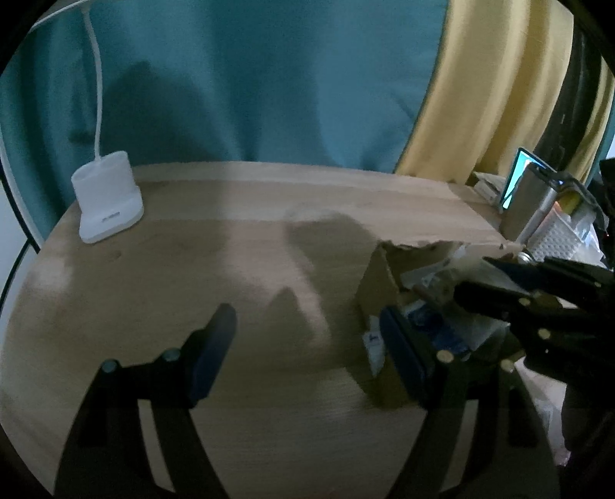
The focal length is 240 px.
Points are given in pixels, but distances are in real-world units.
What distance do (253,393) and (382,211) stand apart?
29.2 cm

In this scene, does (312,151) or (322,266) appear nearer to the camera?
(322,266)

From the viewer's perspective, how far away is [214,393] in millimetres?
140

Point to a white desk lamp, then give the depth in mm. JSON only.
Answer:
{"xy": [107, 200], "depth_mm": 220}

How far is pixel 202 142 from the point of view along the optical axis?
341 millimetres

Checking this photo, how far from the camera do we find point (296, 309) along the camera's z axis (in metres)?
0.203

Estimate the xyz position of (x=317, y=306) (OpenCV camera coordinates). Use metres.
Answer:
(0.011, 0.053, 0.208)

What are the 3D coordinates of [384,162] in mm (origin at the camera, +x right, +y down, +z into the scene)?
(156, -169, 426)

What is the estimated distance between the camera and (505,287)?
0.118 m

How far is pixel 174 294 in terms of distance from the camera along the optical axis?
19.2 centimetres

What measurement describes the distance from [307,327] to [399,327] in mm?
112

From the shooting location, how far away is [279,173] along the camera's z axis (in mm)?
372

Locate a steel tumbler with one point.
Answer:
[529, 207]

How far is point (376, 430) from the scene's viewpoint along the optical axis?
0.436 feet

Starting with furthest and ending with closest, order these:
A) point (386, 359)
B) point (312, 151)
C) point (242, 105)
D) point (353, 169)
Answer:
point (353, 169) → point (312, 151) → point (242, 105) → point (386, 359)

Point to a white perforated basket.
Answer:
[557, 241]

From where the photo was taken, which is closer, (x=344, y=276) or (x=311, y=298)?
(x=311, y=298)

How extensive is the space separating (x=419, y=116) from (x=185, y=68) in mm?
394

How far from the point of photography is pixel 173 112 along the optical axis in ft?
0.918

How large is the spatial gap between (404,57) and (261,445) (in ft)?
1.618
